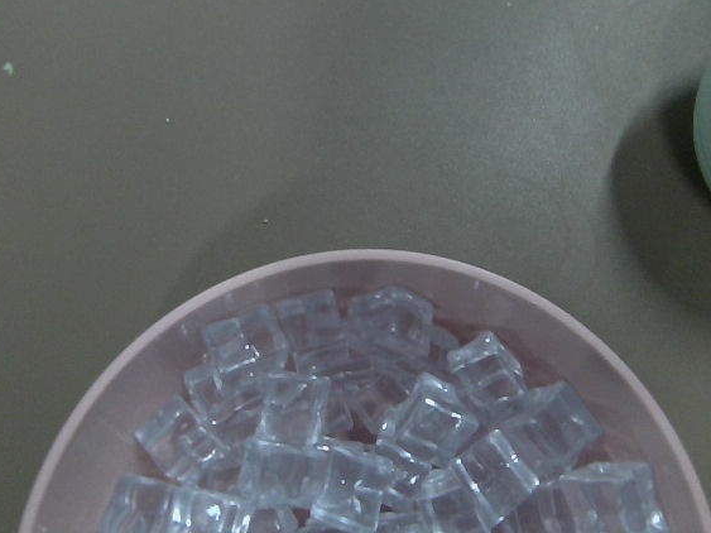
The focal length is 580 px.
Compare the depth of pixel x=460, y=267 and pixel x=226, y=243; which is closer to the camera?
It looks like pixel x=460, y=267 is nearer.
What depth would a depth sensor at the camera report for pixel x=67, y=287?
It's roughly 27.0 centimeters from the lens.
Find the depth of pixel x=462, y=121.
It's about 28.7 centimeters away.
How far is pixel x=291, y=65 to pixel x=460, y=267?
Straight line: 16.3 centimeters.
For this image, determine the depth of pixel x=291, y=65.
Around 28.9 centimeters.
